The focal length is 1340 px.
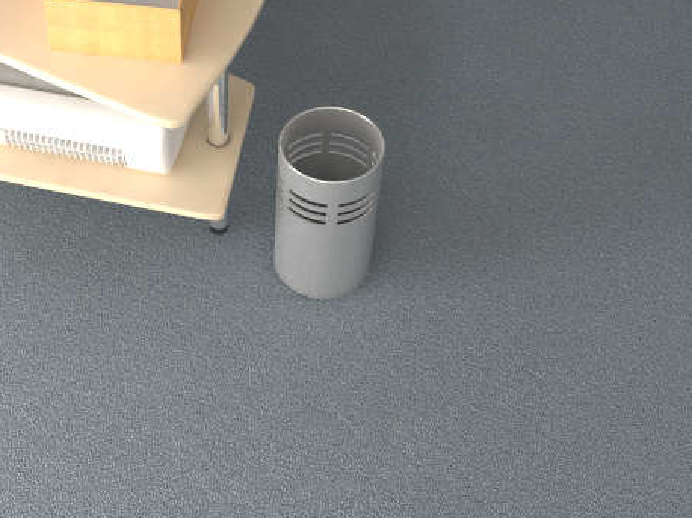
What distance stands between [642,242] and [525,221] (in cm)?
26

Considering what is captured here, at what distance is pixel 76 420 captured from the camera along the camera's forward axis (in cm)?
262

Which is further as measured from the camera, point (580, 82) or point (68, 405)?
point (580, 82)

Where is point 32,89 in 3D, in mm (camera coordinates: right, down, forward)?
(-615, -332, 2581)

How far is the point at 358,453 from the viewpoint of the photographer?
8.61 ft

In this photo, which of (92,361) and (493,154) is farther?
(493,154)

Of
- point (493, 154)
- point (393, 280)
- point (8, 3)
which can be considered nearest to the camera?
point (8, 3)

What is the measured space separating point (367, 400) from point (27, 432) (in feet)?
2.22

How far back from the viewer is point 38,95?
258 centimetres

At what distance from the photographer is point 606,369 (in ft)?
9.17

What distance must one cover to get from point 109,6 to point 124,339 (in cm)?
84

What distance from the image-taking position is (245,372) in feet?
8.93

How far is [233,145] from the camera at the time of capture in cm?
273

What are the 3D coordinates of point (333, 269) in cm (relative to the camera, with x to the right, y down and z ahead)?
(-3, 2, 278)

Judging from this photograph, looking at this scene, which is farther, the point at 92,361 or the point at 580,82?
the point at 580,82

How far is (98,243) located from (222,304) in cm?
32

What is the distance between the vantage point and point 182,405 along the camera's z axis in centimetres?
266

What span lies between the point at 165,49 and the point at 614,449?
1.19 metres

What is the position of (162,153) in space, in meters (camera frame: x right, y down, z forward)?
(-0.36, -0.21, 2.59)

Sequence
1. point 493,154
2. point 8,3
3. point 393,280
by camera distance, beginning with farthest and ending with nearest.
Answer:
point 493,154 → point 393,280 → point 8,3

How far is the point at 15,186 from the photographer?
9.83ft

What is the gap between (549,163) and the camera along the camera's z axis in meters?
3.15

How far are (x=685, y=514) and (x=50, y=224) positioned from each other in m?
1.44
